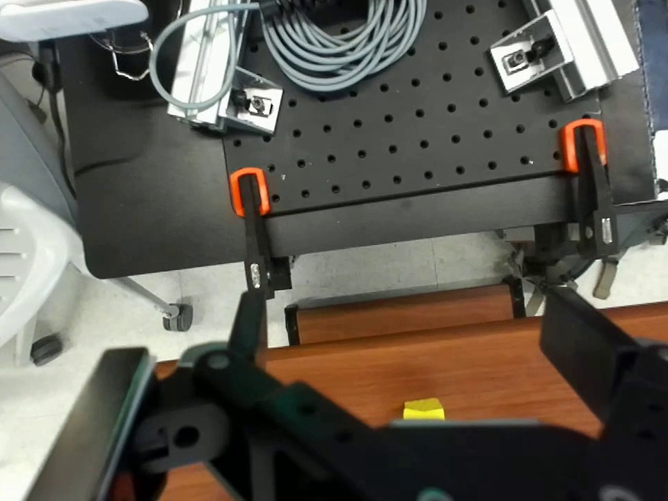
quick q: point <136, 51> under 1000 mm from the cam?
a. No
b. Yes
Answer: b
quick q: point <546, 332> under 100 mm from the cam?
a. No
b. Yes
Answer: a
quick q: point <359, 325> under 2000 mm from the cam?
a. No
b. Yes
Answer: b
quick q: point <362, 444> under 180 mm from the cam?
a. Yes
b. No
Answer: a
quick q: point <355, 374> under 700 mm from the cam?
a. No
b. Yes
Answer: b
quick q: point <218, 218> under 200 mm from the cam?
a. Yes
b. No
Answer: b
